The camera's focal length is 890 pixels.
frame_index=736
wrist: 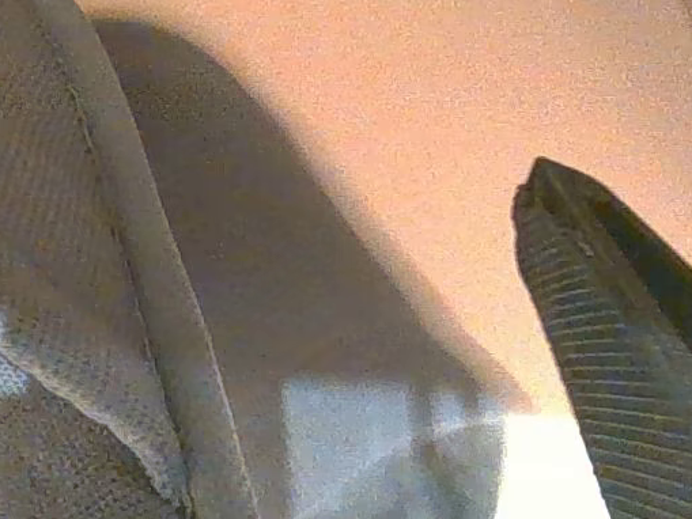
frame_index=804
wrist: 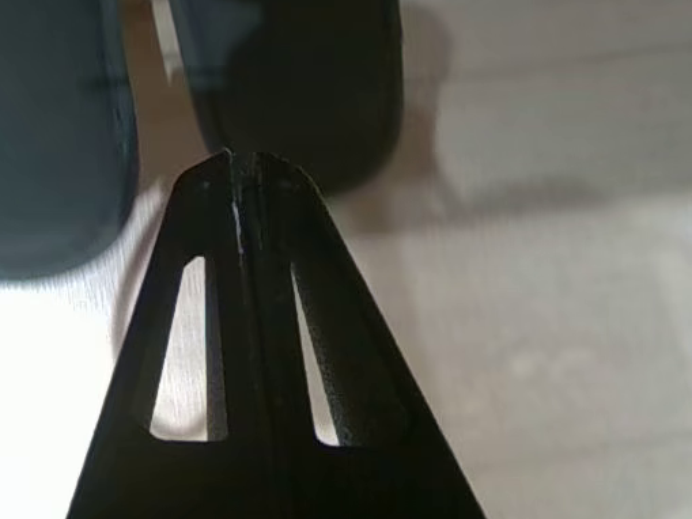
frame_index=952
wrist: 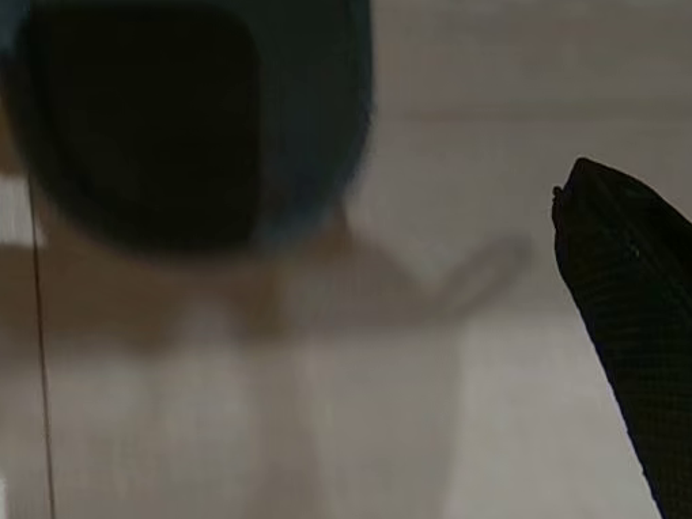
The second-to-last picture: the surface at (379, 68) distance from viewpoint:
0.347 m
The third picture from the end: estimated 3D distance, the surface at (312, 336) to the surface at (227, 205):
0.050 m
